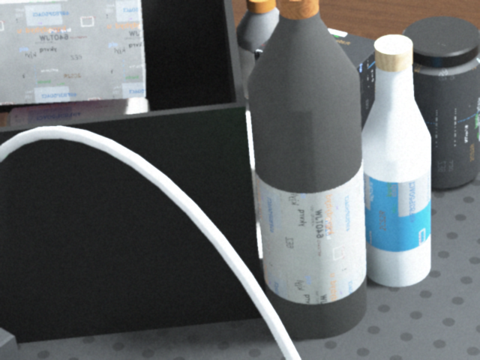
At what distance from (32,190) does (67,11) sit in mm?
208

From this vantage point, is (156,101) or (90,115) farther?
(156,101)

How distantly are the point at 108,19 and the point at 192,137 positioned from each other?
0.209 metres

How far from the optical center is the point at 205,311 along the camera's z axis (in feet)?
3.883

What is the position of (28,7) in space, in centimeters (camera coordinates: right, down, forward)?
(-19.0, -15.5, 122.4)

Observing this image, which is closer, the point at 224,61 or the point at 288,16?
the point at 288,16

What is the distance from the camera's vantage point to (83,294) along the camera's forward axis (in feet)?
3.816

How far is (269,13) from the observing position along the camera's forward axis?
4.592 feet

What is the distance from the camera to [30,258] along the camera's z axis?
3.729 ft

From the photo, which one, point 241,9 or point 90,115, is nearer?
point 90,115

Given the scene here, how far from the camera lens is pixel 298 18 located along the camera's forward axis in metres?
1.016

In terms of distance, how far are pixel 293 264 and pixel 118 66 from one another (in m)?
0.271

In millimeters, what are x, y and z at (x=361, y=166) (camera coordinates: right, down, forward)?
(98, -11, 1100)

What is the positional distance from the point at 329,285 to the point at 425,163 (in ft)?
0.430

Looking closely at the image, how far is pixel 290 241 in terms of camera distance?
110.7cm

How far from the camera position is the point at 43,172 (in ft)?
3.568

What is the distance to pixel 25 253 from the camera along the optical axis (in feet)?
3.718
